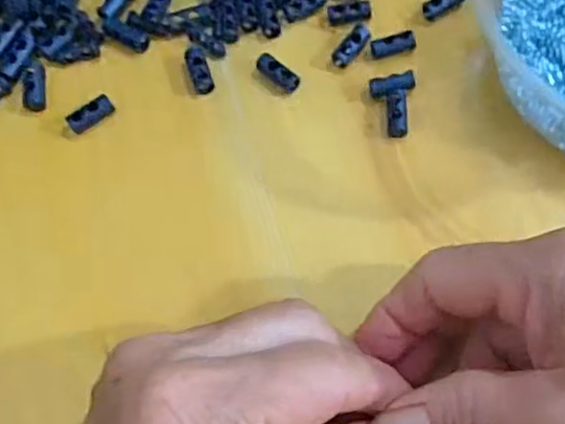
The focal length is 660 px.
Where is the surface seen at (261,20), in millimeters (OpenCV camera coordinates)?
(-7, -79, 284)

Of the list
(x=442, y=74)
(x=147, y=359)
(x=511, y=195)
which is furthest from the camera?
(x=442, y=74)

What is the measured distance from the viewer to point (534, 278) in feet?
0.538

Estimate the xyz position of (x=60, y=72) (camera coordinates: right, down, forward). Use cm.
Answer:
(-8.7, -5.5, 28.7)

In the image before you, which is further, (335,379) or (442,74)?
(442,74)

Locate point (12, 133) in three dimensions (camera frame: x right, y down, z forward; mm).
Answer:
(-103, -30, 279)

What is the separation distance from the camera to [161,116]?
27.6cm

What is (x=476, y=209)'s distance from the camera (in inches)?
9.61

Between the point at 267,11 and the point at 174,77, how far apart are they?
47 mm

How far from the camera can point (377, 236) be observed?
24.5cm

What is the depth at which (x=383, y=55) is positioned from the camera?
272 mm

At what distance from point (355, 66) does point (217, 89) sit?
57mm

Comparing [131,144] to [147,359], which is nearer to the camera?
[147,359]

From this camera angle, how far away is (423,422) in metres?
0.185

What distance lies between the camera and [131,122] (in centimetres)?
27.7

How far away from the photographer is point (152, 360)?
0.544ft

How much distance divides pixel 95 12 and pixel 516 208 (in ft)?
0.622

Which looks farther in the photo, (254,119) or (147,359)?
(254,119)

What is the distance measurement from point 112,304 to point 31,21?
12.3cm

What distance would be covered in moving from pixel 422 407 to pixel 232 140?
133 mm

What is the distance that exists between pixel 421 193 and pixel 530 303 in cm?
9.0

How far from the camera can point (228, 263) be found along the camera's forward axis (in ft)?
0.813

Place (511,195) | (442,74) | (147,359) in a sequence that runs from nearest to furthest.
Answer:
(147,359), (511,195), (442,74)
